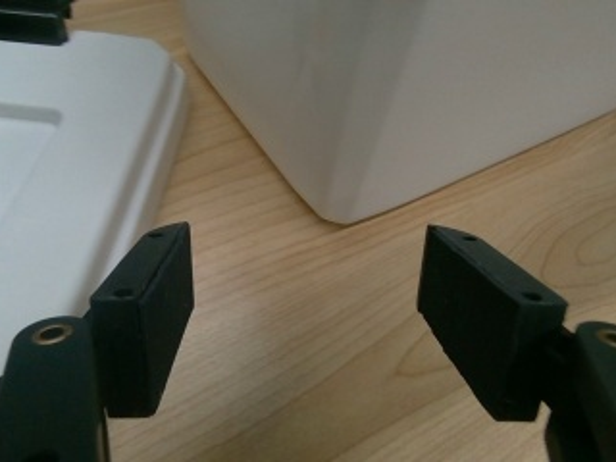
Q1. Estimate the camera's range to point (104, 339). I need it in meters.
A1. About 0.064 m.

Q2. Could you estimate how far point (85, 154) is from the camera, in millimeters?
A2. 146 mm.

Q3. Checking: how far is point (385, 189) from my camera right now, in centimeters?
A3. The camera is 16.2 cm from point (385, 189).

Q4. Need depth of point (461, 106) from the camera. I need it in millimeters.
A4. Its depth is about 146 mm.

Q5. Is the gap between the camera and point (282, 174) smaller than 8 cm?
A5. no

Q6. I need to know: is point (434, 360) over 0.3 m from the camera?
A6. no

